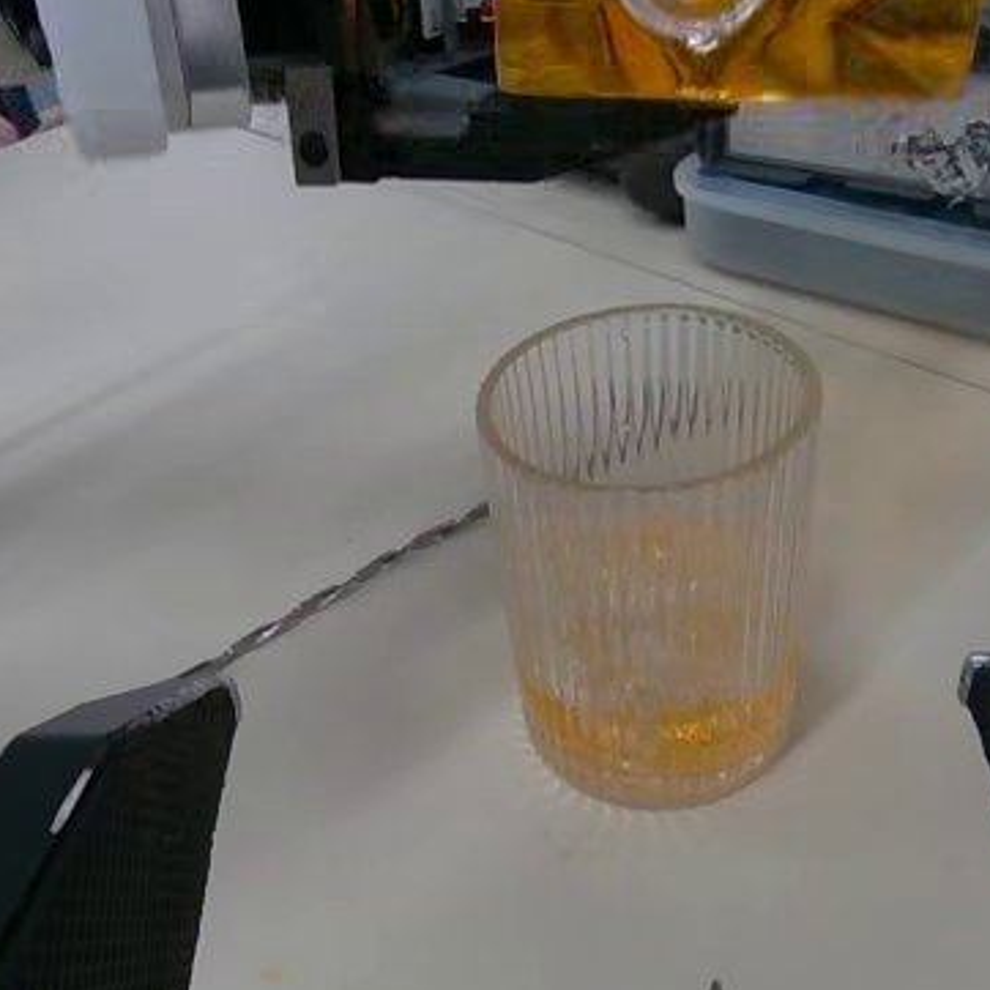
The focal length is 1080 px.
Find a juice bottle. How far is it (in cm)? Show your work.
Location: (674, 39)
Edges: (499, 41), (974, 41)
Size in pixels = 974 - 499 = 475 px
Actual size: about 7.7 cm
Distance = focal length * actual size / size in pixels = 1080 * 7.7 / 475 = 17.5 cm
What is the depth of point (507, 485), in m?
0.20
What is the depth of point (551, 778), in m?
0.26
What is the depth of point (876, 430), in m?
0.35
